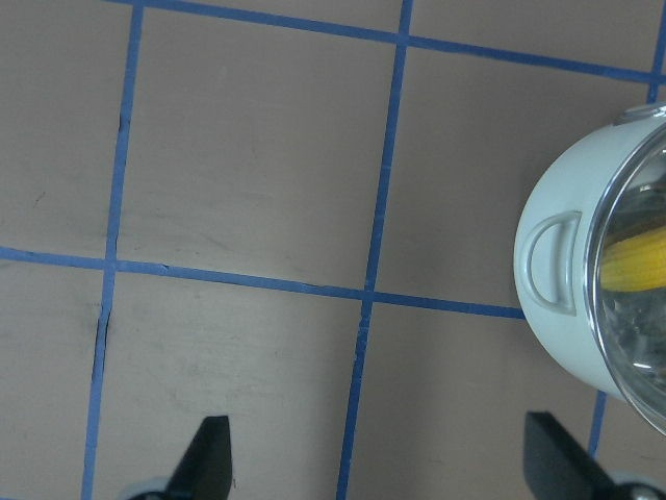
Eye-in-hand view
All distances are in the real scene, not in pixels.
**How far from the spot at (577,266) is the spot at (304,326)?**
23.7 cm.

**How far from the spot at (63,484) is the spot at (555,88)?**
59.0 cm.

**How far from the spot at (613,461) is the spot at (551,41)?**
40.9 cm.

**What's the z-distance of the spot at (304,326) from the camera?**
45.0 cm.

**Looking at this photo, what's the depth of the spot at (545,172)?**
41.2 cm.

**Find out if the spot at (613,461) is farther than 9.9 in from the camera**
Yes.

